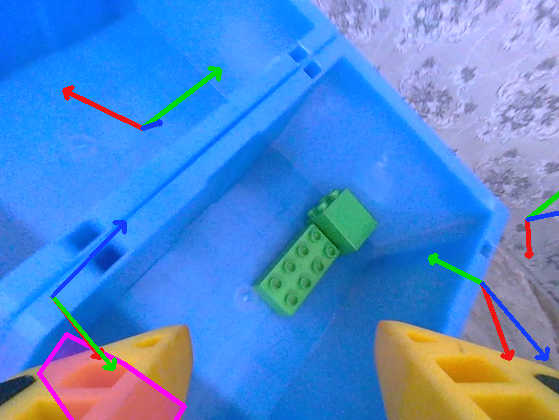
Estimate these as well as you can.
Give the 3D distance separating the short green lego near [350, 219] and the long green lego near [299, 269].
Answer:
5.3 cm.
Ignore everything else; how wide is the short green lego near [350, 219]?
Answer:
4.5 cm.
